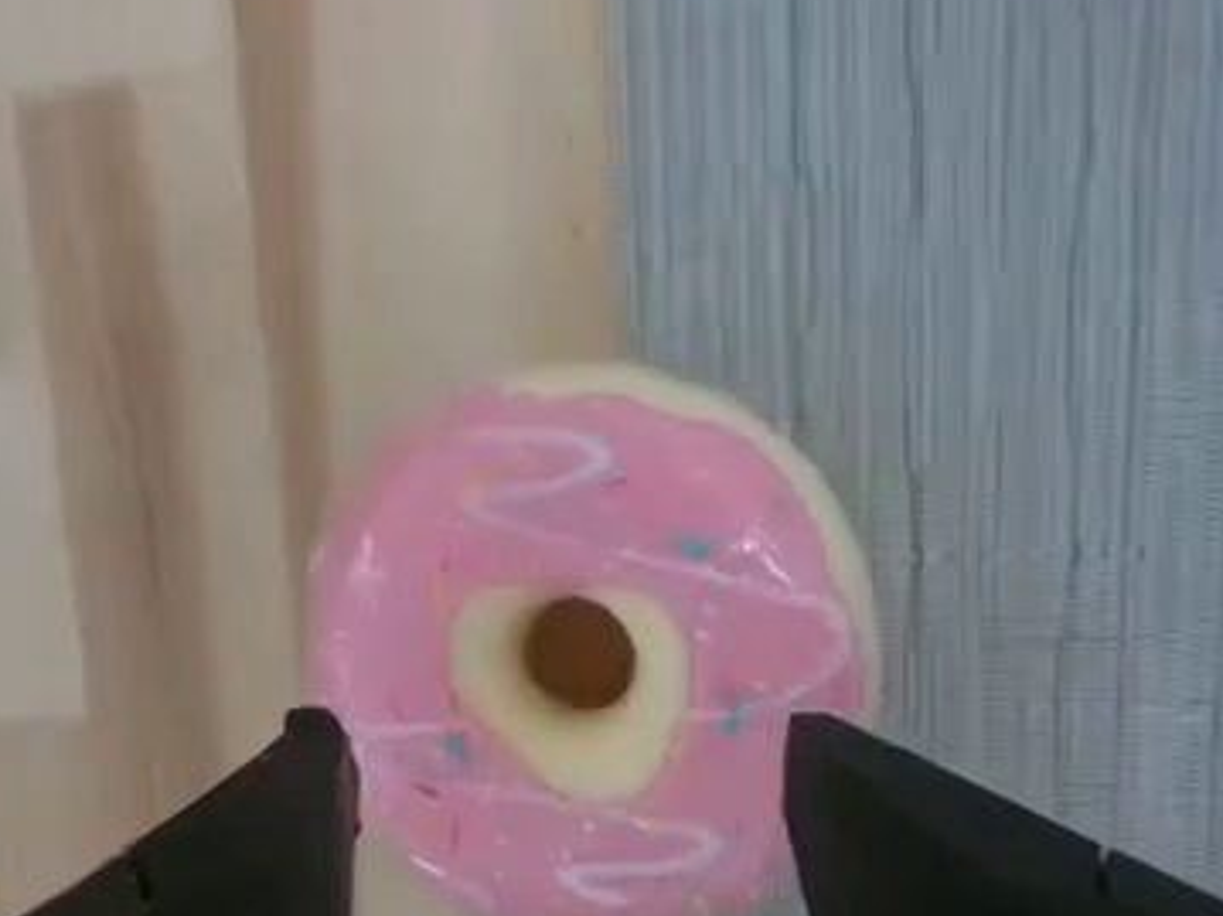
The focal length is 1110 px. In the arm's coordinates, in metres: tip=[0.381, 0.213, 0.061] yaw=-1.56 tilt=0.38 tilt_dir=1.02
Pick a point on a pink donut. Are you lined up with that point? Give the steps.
Pink donut: at (594, 492)
Going straight down, the gripper lands at: (641, 662)
Error right in the image: about -0.006 m
Error up in the image: about 0.022 m
Image right, in the arm's axes = (cos(yaw), sin(yaw)) = (cos(-1.56), sin(-1.56)) = (0.011, -1.000)
Image up, in the arm's axes = (-sin(yaw), cos(yaw)) = (1.000, 0.011)
Move = error right * image right + error up * image up = -0.006 * (0.011, -1.000) + 0.022 * (1.000, 0.011) = (0.022, 0.006) m
Goal = tip + move = (0.381, 0.213) + (0.022, 0.006) = (0.403, 0.219) m
Length of the move = sqrt(0.022^2 + 0.006^2) = 0.023 m
Lined up (within 0.02 m)? 0.023 >= 0.02, so no
